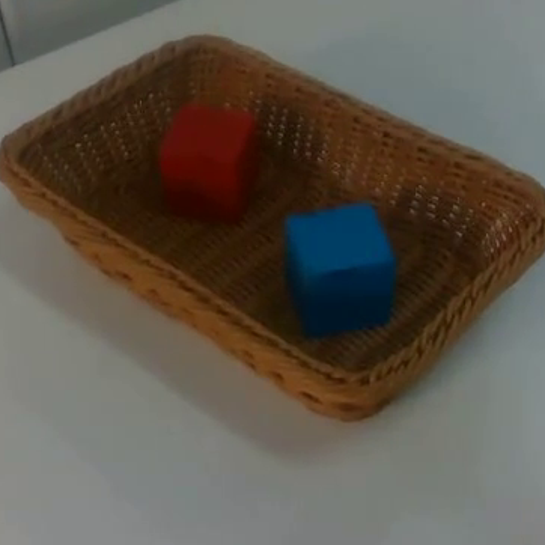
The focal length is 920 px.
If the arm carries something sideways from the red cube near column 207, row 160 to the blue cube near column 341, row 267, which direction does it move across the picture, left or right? right
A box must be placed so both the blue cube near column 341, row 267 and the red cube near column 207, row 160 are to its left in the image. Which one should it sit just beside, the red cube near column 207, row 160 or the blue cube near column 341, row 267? the blue cube
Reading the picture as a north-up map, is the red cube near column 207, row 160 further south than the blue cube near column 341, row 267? no
